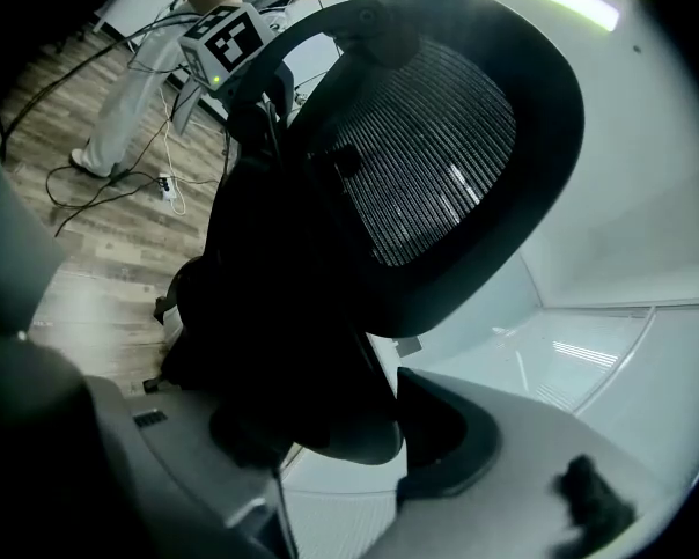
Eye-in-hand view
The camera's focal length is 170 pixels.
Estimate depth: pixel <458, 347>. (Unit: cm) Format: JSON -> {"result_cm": 149.9}
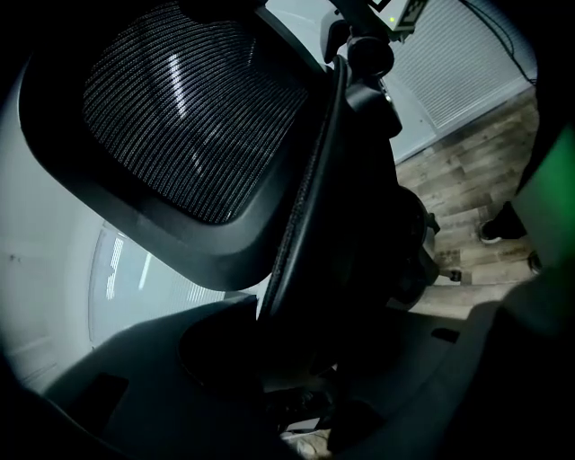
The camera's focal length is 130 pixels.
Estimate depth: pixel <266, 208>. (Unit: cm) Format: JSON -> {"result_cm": 14.9}
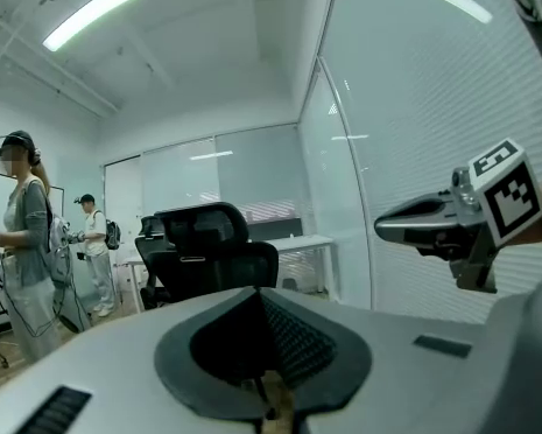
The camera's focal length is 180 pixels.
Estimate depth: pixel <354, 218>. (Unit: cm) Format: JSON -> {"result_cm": 139.4}
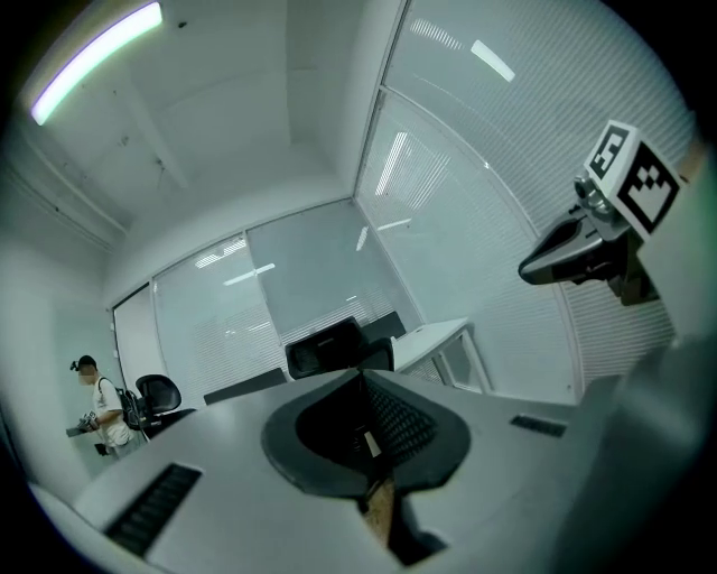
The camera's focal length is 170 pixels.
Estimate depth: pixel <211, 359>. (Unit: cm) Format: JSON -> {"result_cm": 118.7}
